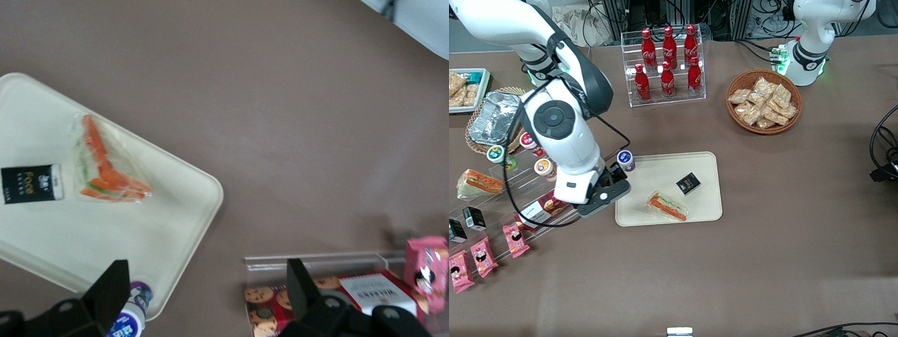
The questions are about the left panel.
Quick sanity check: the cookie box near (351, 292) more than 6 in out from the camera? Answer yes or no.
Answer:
Yes.
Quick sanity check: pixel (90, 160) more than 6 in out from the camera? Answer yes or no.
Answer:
Yes.
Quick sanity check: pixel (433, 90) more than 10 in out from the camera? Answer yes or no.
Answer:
Yes.
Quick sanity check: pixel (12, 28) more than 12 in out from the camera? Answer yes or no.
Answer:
Yes.
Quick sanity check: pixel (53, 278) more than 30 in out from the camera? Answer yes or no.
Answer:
No.
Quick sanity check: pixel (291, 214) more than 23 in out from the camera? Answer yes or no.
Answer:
No.
